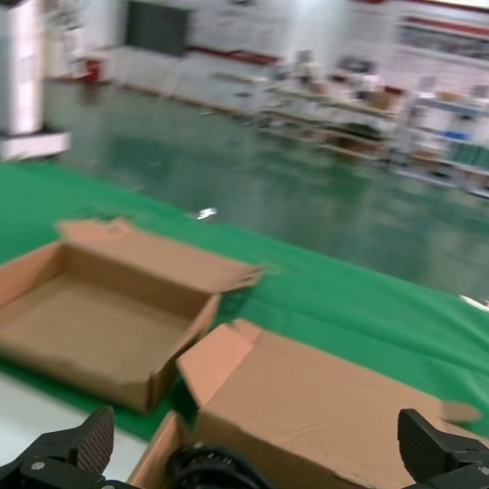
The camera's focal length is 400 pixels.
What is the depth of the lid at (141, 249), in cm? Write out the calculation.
Physical size ~ 31.1 cm
Edge pixels: (61, 222), (251, 286)
Size in pixels = sqrt((251 - 61)**2 + (286 - 222)**2) = 200 px
Depth = focal length * physical size / size in pixels = 400 * 31.1 / 200 = 62.2 cm
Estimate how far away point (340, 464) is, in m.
0.328
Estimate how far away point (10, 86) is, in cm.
274.3
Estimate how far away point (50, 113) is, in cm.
488.8
